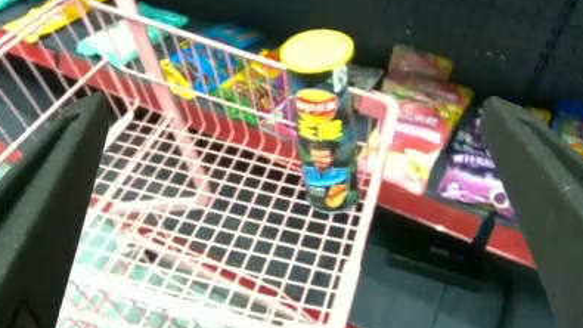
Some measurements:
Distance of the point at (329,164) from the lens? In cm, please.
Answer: 50.5
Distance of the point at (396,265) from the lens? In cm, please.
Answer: 107.9
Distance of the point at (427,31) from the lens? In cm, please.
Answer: 86.2
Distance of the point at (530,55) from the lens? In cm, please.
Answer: 81.3
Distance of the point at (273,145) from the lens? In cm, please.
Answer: 79.4
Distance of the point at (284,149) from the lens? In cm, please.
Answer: 78.6
